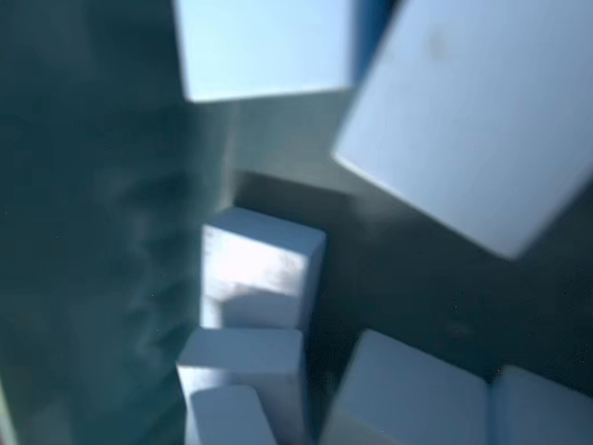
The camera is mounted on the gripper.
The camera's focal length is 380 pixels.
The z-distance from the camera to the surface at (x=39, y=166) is 2.4 inches.
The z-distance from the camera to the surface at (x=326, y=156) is 3.7 inches.
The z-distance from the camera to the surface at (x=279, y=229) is 3.8 inches.
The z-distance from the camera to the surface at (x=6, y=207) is 2.3 inches.
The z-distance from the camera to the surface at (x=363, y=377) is 3.4 inches.
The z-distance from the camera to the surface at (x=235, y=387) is 3.2 inches.
